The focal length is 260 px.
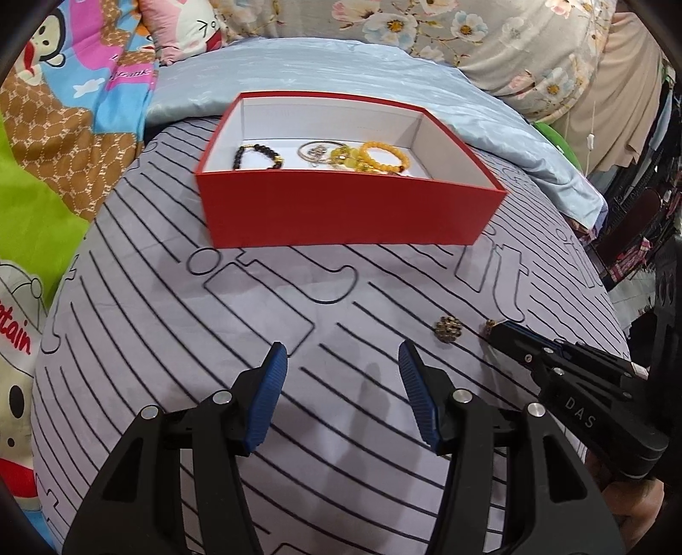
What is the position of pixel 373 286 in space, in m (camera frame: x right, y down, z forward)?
(0.022, 0.006, 0.181)

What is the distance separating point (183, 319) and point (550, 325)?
0.304 meters

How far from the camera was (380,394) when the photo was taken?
141 millimetres

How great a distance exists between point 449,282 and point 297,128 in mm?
242

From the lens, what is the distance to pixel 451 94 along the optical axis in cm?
53.6

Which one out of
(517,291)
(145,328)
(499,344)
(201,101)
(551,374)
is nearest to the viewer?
(551,374)

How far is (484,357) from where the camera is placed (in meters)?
0.164

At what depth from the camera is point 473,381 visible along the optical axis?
15.3cm

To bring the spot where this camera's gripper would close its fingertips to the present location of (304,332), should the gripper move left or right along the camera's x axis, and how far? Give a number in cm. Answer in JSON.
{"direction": "left", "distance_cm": 2.2}

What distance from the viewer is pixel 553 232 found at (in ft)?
0.919

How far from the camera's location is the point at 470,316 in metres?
0.182

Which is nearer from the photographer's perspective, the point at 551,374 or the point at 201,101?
the point at 551,374

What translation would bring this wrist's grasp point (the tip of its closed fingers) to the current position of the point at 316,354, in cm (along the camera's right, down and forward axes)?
(-1.4, 1.1, 1.8)

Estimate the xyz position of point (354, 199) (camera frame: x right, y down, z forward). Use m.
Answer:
(0.009, -0.049, 0.161)

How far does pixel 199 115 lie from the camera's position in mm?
288

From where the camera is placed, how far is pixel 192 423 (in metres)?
0.061

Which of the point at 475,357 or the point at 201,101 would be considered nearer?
the point at 475,357

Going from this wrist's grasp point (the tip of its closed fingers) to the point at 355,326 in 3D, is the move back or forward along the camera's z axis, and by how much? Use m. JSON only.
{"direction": "forward", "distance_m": 0.033}

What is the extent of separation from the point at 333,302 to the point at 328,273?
0.023 metres

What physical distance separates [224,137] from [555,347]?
11.59 inches

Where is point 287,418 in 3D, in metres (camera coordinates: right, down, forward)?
(-0.029, 0.076, 0.125)

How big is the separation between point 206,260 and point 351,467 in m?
0.162

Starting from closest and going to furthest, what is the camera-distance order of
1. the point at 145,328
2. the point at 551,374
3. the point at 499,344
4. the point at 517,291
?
the point at 551,374, the point at 145,328, the point at 499,344, the point at 517,291

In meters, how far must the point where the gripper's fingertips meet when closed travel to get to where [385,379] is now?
0.041

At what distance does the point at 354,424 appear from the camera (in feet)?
0.423

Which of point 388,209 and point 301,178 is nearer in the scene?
point 301,178

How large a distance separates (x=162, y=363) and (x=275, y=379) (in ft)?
0.275
